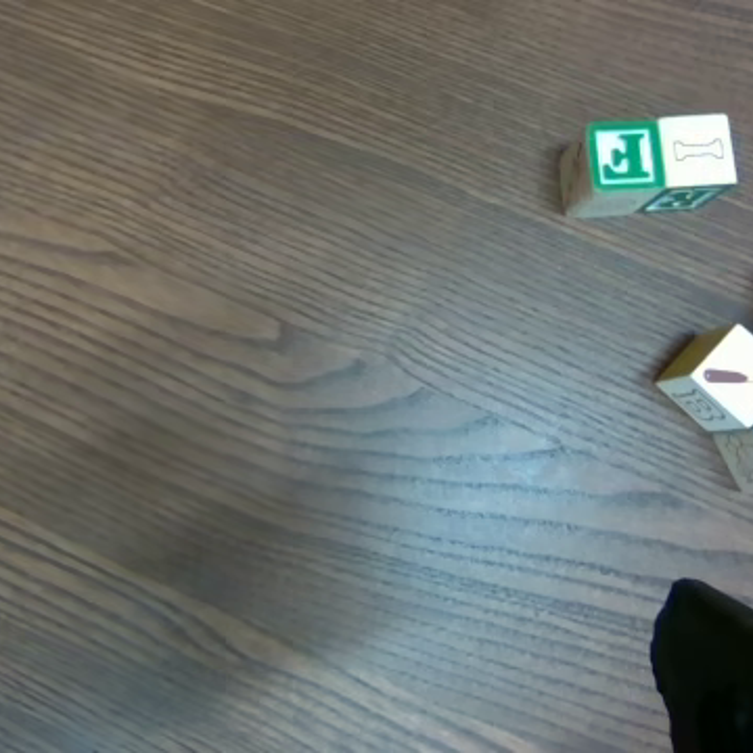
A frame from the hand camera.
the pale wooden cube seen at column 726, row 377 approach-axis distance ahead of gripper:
6.6 in.
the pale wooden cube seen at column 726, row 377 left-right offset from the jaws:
Right: 6.7 in.
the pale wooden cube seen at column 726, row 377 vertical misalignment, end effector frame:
Down: 1.7 in.
